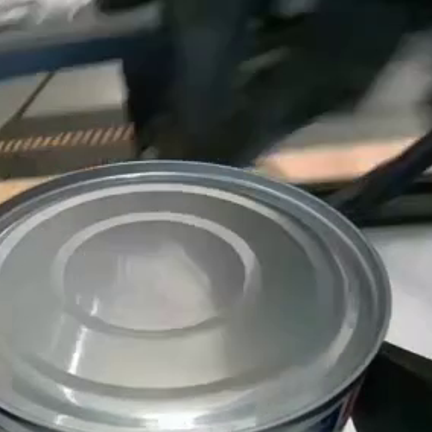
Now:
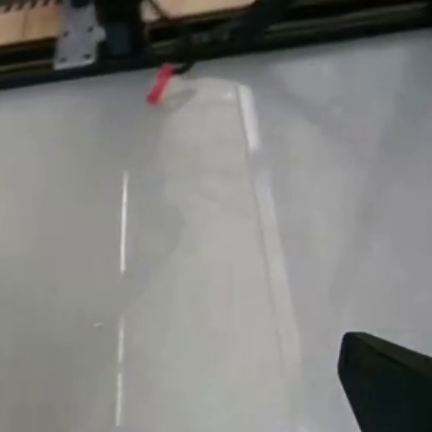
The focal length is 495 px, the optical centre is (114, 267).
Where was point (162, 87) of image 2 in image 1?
hidden
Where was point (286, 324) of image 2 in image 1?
out of view
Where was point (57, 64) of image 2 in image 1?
hidden
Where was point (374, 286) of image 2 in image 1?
out of view
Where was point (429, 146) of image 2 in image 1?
out of view
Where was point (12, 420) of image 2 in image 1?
out of view
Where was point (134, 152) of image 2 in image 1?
hidden
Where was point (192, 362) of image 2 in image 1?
out of view
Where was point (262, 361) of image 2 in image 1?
out of view
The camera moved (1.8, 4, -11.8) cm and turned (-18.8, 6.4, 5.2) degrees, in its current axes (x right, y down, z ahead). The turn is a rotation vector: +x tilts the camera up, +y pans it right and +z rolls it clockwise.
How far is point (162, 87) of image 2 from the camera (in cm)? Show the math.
Same point in image 1: hidden, so can't triangulate
Estimated depth ~ 56.1 cm
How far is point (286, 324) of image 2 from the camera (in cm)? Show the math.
Same point in image 1: out of view, so can't triangulate
Estimated depth ~ 39.5 cm
